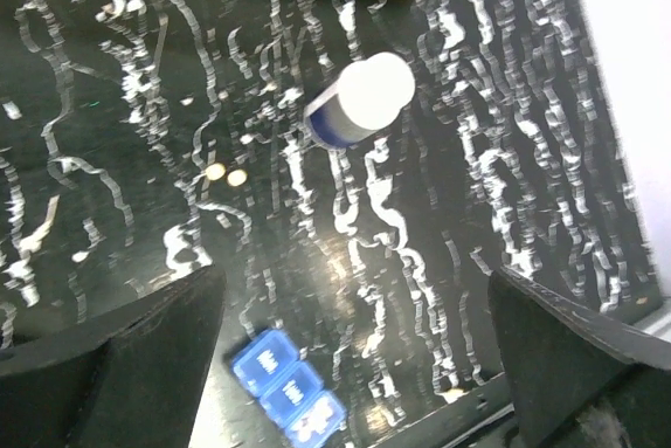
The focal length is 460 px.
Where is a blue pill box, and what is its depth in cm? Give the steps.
Location: (302, 383)
Opposite edges: (269, 415), (314, 370)
Span in pixels = √((314 − 269)² + (415 − 370)²) = 64 px
Actual span ≈ 4.1 cm
Depth = focal length × actual span ÷ span in pixels = 460 × 4.1 ÷ 64 = 29.5 cm
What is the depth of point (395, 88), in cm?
31.2
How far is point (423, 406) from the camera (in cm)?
38.7
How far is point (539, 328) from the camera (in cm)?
10.8
